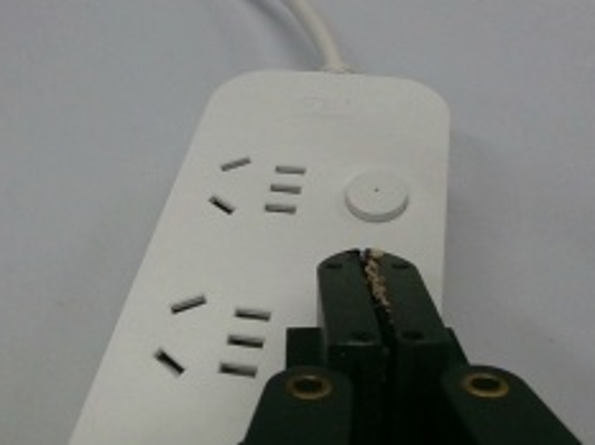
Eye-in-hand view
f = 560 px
Before I pick it up, is the round button wider than 3 centimetres? (Y/N)
N
i need the depth for the round button
Give it in cm. No need to be exact. Write numbers in words.
thirteen centimetres
Looking at this photo, what's the depth of the strip? Give it in cm. No need to be exact. Write numbers in words.
thirteen centimetres
